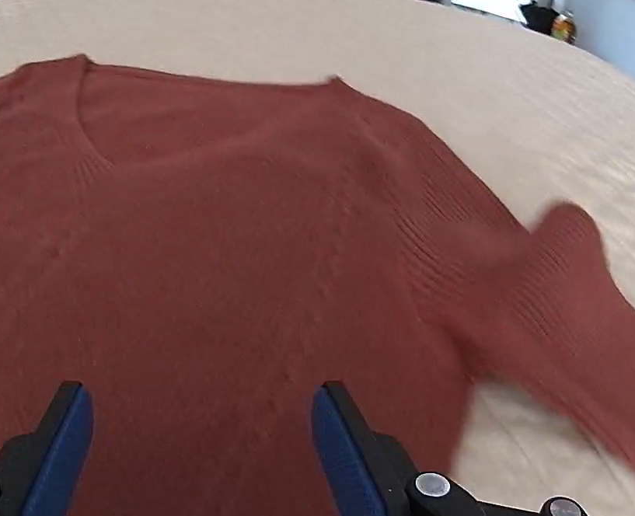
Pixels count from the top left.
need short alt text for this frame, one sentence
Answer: A rust-red knitted sweater lies spread on a cream-colored surface in front of an open gripper with blue pads.
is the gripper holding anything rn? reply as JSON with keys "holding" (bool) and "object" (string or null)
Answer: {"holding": false, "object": null}
Camera-to-point (x=116, y=67) range, in centimetres? Just the number.
Answer: 30.9
What distance is the rust-red knitted sweater located at (x=141, y=249) from the camera at, in centimetres? Just the number.
Answer: 19.1
Is point (x=84, y=249) at a shallower depth than the beige quilted table located at (x=358, y=39)? Write 1 for yes and 0 for no.
Answer: 1
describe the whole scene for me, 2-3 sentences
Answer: A rust-red knit sweater with a wide neckline is spread out on a cream fabric-like surface, with one sleeve bunched up on the right. Two black gripper fingers with blue pads come in from the bottom edge. A few small items, one dark and one yellowish, are visible in the top right corner near a pale blue wall.
